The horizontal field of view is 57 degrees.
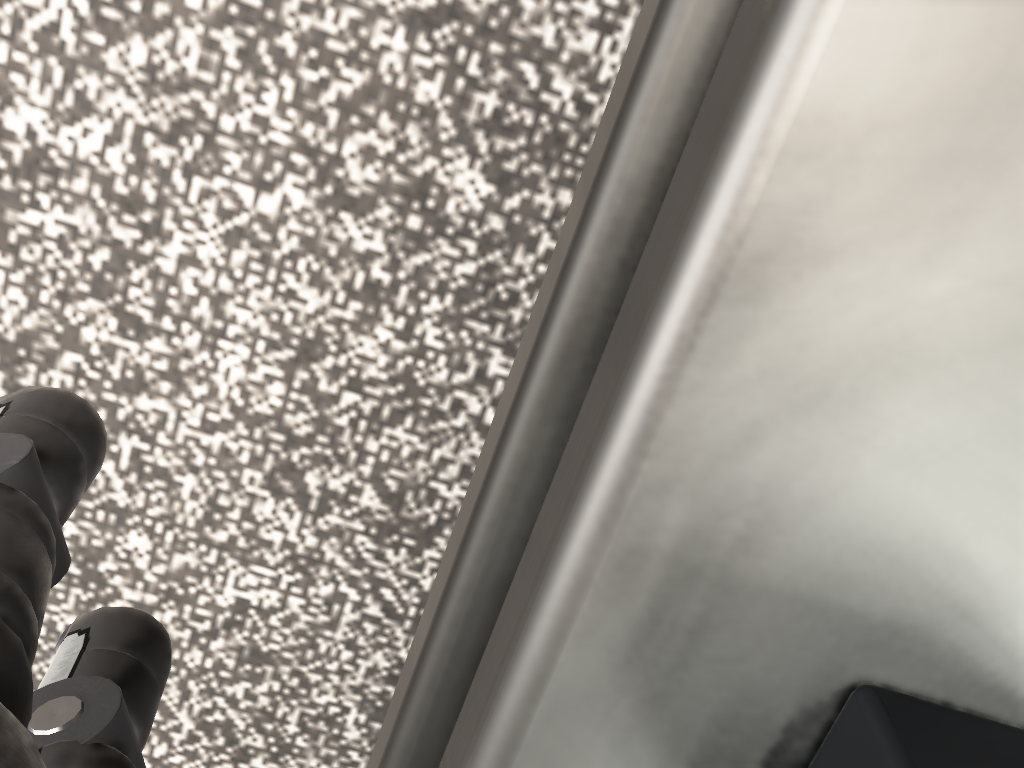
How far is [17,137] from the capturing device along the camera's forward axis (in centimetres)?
103.0

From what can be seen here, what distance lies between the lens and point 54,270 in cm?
108.4

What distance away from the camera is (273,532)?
3.954 feet

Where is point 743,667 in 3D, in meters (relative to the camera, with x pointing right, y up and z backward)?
(0.074, -0.090, -0.302)

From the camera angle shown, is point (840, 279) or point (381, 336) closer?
point (840, 279)

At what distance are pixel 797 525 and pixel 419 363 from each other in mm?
861

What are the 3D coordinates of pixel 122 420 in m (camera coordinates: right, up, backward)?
(-0.474, -0.044, -1.151)

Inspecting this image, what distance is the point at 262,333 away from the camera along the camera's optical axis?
110.8 cm

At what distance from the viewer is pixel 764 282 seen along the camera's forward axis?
256 millimetres

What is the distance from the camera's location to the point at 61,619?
125.8 cm

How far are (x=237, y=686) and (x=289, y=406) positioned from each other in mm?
429

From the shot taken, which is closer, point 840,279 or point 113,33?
point 840,279

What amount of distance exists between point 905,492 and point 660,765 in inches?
4.82

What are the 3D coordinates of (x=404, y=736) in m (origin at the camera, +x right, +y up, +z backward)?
(-0.044, -0.146, -0.391)

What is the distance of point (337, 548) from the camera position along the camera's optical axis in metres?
1.213

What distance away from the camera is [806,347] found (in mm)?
262

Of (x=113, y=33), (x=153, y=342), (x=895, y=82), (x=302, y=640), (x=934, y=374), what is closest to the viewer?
(x=895, y=82)

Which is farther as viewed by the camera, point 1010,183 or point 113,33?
point 113,33

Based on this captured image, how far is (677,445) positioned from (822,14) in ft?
0.392

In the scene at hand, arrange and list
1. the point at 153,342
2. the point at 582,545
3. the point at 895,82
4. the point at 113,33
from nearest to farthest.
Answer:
1. the point at 895,82
2. the point at 582,545
3. the point at 113,33
4. the point at 153,342

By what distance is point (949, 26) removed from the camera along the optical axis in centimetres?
23.2

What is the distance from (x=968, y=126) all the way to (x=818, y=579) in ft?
0.447

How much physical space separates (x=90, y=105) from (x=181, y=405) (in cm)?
35.3
